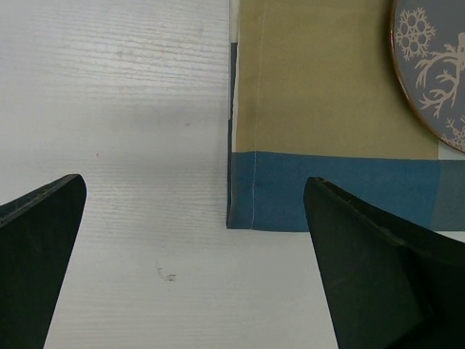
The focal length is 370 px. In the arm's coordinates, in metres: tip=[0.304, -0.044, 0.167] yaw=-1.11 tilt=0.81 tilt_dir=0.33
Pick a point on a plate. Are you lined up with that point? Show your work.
Plate: pixel (454, 13)
Spot straight below the gripper: (176, 146)
Error right in the picture ≈ 0.226 m
Error up in the picture ≈ 0.110 m
Picture right, in the arm's axes = (cos(yaw), sin(yaw)) = (cos(-1.11), sin(-1.11)) = (0.445, -0.896)
Picture up, in the arm's axes = (-sin(yaw), cos(yaw)) = (0.896, 0.445)
Move = error right × picture right + error up × picture up = 0.226 × (0.445, -0.896) + 0.110 × (0.896, 0.445) = (0.199, -0.154) m
Goal = tip + move = (0.304, -0.044) + (0.199, -0.154) = (0.503, -0.198) m
Distance to move = √(0.199² + (-0.154)²) = 0.252 m
Lined up (within 0.02 m)? 0.252 ≥ 0.02, so no
